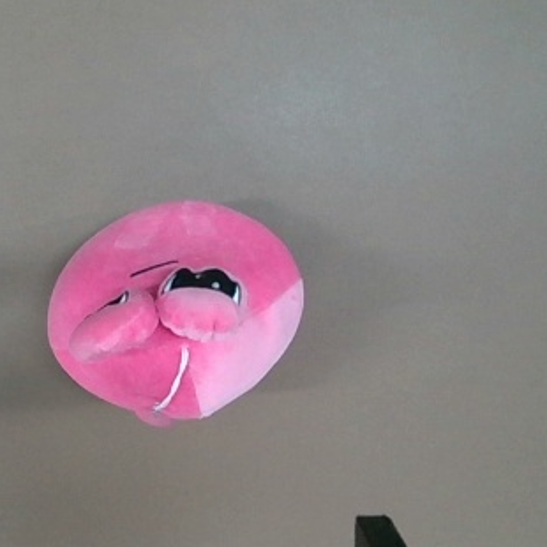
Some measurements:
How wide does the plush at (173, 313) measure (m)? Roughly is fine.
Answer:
0.17 meters
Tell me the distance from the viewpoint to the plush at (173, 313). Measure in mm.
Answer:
409 millimeters
